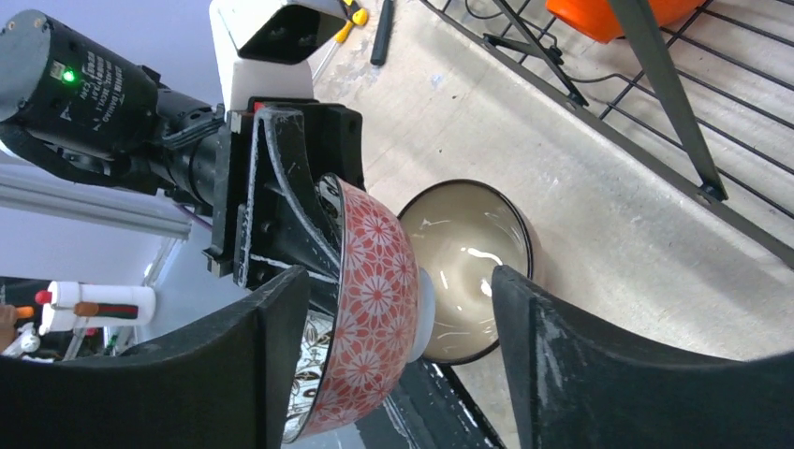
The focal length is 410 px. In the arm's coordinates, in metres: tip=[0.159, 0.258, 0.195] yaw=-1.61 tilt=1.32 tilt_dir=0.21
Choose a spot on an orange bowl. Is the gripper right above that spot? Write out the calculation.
Orange bowl: at (591, 25)
Going straight down, the gripper lands at: (586, 315)
Offset right in the image ≈ 0.053 m
Offset up in the image ≈ 0.162 m
Image right, in the arm's axes = (cos(yaw), sin(yaw)) = (cos(-1.61), sin(-1.61)) = (-0.039, -0.999)
Image up, in the arm's axes = (-sin(yaw), cos(yaw)) = (0.999, -0.039)
Move = offset right * image right + offset up * image up = 0.053 * (-0.039, -0.999) + 0.162 * (0.999, -0.039) = (0.160, -0.059) m
New position = tip + move = (0.159, 0.258) + (0.160, -0.059) = (0.319, 0.199) m
Length of the move = sqrt(0.160^2 + (-0.059)^2) = 0.171 m
Lined up (within 0.02 m)? 0.171 >= 0.02, so no
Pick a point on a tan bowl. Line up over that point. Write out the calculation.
Tan bowl: at (470, 231)
Going straight down, the gripper lands at: (586, 315)
Offset right in the image ≈ -0.073 m
Offset up in the image ≈ 0.071 m
Image right, in the arm's axes = (cos(yaw), sin(yaw)) = (cos(-1.61), sin(-1.61)) = (-0.039, -0.999)
Image up, in the arm's axes = (-sin(yaw), cos(yaw)) = (0.999, -0.039)
Move = offset right * image right + offset up * image up = -0.073 * (-0.039, -0.999) + 0.071 * (0.999, -0.039) = (0.074, 0.070) m
New position = tip + move = (0.159, 0.258) + (0.074, 0.070) = (0.233, 0.328) m
Length of the move = sqrt(0.074^2 + 0.070^2) = 0.102 m
Lined up already (within 0.02 m)? 0.102 >= 0.02, so no
